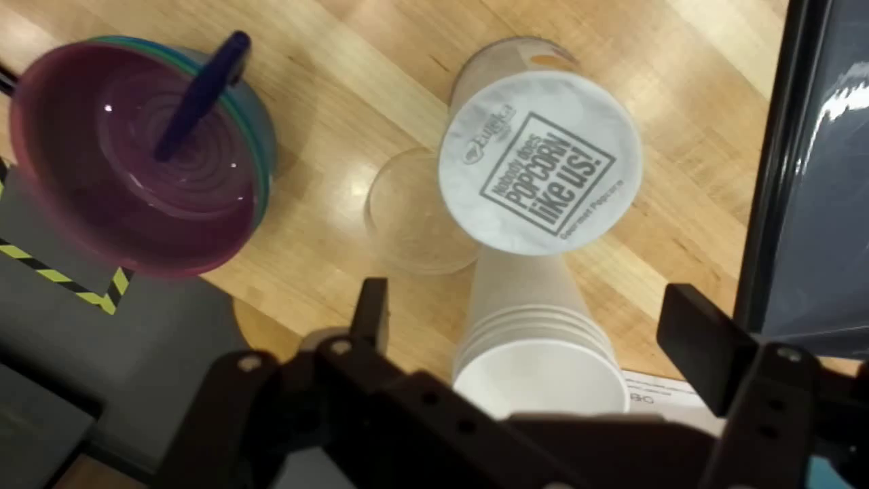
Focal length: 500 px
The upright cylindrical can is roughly 3.0 inches across.
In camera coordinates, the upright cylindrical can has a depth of 7.5 inches.
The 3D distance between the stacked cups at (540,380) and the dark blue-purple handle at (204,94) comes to 7.2 inches.
